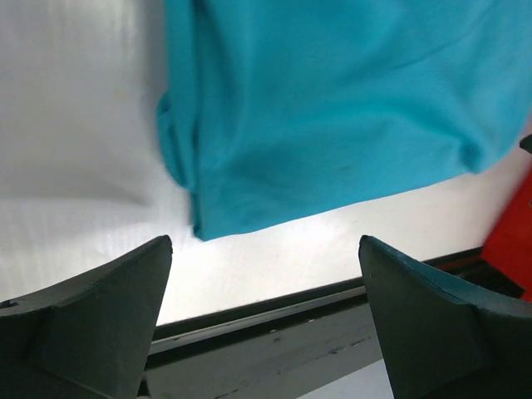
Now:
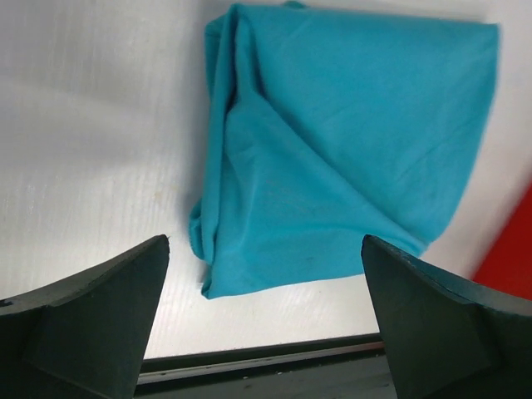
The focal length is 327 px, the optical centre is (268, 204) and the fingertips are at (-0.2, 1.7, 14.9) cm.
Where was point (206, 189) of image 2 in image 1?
[174, 66]
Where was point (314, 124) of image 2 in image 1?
out of view
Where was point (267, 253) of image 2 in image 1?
[278, 165]
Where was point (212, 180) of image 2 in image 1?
[181, 51]
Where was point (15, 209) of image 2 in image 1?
out of view
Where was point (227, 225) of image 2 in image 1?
[211, 120]
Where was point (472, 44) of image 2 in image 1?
out of view
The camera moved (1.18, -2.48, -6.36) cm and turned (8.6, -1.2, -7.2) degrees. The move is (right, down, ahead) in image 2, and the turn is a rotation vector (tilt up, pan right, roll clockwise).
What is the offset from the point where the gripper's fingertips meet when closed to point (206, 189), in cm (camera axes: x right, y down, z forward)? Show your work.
In image 1: (174, 66)
Lens distortion: small
Without the rotation = (174, 66) rotated by (-8.6, 1.2, 7.2) degrees = (200, 112)
Disparity in y = 112 − 189 = -77 px
Pixels from centre = 112 − 204 = -92 px
Depth = (focal length × move down − pixels from centre × move ahead) / disparity = (327 × (-2.48) − (-92) × (-6.36)) / (-77) = (-810.96 − 585.12) / (-77) = -1396.08 / (-77) = 18.1 cm
Right of the camera = (x − centre x) × depth / focal length = (206 − 268) × 18.1 / 327 = -3.4 cm
Down from the camera = (y − centre y) × depth / focal length = (189 − 204) × 18.1 / 327 = -0.8 cm
Offset = (right, down, depth) − fingertips = (-3.4, -0.8, 18.1) − (-0.2, 1.7, 14.9) = (-3.2, -2.5, 3.2) cm
Is that point where the fingertips would close? no
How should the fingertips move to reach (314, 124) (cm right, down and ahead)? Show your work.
In image 1: out of view, so can't triangulate
Depth by eye ≈ 19.0 cm
Right of the camera = (x − centre x) × depth / focal length = (314 − 268) × 19.0 / 327 = 2.7 cm
Down from the camera = (y − centre y) × depth / focal length = (124 − 204) × 19.0 / 327 = -4.6 cm
Offset = (right, down, depth) − fingertips = (2.7, -4.6, 19.0) − (-0.2, 1.7, 14.9) = (2.9, -6.3, 4.1) cm
Is that point where the fingertips would close? no
